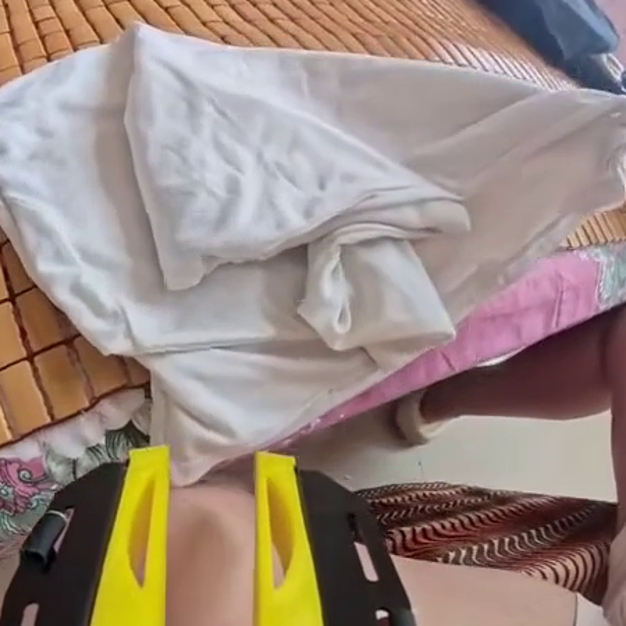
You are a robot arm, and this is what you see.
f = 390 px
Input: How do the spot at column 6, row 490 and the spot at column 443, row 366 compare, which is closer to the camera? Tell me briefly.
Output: That's the spot at column 6, row 490.
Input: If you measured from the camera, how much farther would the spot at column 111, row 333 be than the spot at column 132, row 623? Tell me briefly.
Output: The spot at column 111, row 333 is 0.151 metres farther back.
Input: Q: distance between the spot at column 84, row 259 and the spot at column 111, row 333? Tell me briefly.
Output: It's about 0.053 metres.
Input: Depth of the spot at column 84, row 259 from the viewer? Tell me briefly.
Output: Around 0.213 metres.
